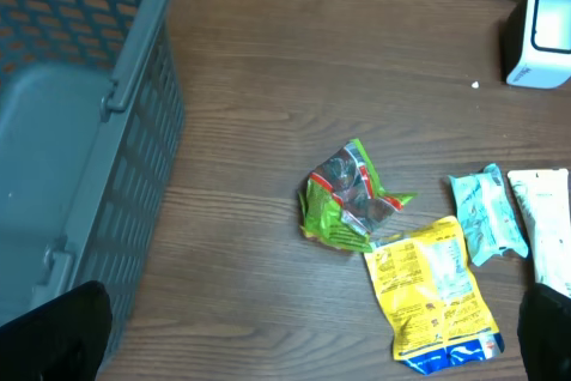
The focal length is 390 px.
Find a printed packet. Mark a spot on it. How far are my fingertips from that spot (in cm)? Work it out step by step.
Where the fingertips would meet: pixel (306, 304), depth: about 9.5 cm
Printed packet: pixel (348, 205), depth: about 47.5 cm
Ahead = object depth - fingertip depth = 47.5 - 9.5 = 38.0 cm
Right of the fingertips: about 4.8 cm
Down from the fingertips: about 1.4 cm
Straight-line distance = sqrt(ahead^2 + right^2 + down^2) = sqrt(38.0^2 + 4.8^2 + 1.4^2) = 38.3 cm
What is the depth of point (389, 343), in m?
0.48
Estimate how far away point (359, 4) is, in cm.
61.7
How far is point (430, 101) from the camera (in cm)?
57.9
